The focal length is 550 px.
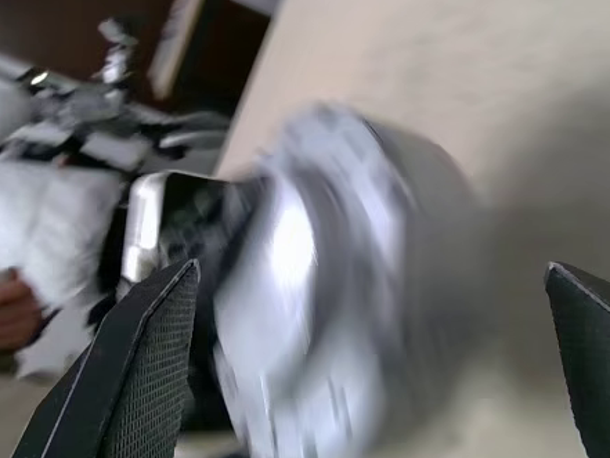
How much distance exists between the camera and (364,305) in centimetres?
9.7

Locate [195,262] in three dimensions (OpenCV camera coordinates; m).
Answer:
(-0.020, 0.006, 0.101)

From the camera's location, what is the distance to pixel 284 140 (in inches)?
4.95

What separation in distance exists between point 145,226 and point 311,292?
0.118 metres

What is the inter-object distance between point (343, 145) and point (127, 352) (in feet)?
0.193

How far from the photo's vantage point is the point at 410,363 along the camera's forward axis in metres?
0.093

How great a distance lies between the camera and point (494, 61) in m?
0.214

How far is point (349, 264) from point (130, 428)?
0.046 metres

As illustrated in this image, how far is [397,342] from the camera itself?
0.091 m

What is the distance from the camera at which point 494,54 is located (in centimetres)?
21.5

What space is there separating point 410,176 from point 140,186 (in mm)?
138

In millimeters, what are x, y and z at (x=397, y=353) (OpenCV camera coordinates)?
(15, 20, 91)

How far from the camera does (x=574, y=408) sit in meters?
0.092

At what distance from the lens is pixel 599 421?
83 millimetres

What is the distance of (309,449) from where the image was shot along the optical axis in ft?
0.340

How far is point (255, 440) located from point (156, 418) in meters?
0.036

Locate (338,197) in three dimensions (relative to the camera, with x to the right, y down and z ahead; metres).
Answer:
(0.006, -0.006, 0.103)

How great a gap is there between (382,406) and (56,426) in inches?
2.12
